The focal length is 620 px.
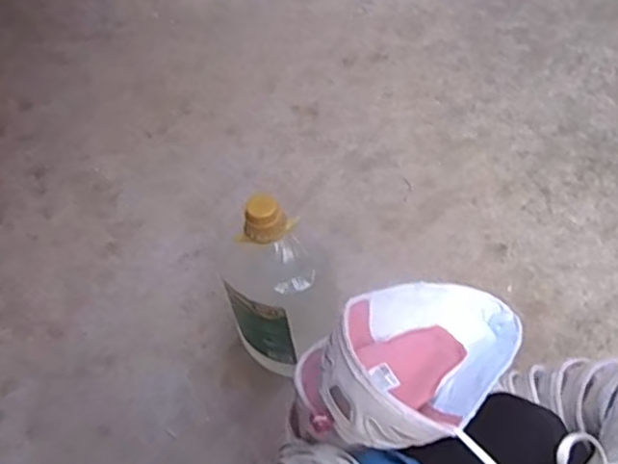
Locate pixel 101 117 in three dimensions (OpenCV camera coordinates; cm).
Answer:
(-48.4, -26.6, 145.4)

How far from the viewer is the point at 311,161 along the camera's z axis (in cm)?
132.8

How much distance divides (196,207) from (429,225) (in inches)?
18.37

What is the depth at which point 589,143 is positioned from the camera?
1297 mm

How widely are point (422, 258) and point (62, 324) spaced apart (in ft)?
2.192

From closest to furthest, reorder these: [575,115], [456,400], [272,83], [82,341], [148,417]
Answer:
[456,400], [148,417], [82,341], [575,115], [272,83]

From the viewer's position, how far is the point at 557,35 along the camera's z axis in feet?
4.930

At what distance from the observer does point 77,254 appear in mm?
1229

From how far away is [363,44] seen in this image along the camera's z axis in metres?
1.545

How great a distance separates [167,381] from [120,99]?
0.758 meters

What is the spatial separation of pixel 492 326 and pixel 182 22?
51.97 inches

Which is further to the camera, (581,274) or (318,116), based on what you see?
(318,116)

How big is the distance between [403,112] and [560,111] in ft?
1.113

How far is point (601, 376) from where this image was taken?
71.9 centimetres

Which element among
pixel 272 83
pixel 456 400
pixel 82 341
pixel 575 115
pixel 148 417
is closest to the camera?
pixel 456 400

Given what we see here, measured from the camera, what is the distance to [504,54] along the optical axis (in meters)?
1.481

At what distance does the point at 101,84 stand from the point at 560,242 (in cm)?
111.4

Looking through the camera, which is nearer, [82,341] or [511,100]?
[82,341]

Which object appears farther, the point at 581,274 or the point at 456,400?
the point at 581,274

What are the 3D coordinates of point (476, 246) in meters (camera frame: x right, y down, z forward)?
(0.307, 0.027, 1.147)

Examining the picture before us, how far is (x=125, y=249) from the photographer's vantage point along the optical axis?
1.224 m

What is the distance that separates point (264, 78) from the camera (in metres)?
1.504

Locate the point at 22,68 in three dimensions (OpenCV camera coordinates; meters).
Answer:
(-0.725, -0.413, 1.579)
